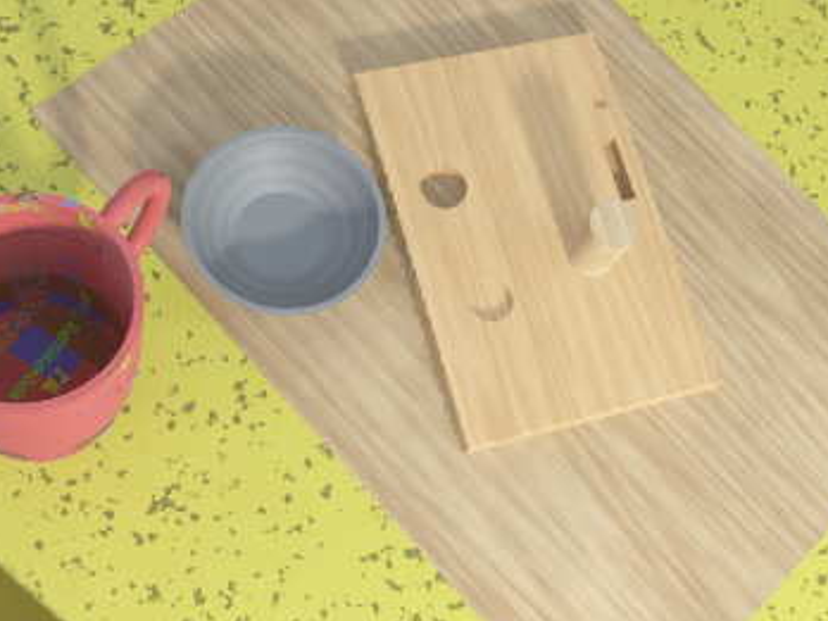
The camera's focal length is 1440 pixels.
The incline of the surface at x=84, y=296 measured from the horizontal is 83 degrees.
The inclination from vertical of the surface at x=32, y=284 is 6 degrees.
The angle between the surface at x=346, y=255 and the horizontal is 39 degrees.
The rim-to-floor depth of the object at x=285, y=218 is 2.0 centimeters.
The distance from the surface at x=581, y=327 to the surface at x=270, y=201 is 15.3 centimeters.
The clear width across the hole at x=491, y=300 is 2.0 centimeters.
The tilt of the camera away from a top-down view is 21 degrees.
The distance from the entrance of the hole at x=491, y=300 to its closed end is 0.4 centimeters.
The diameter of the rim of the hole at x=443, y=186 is 2.2 centimeters.
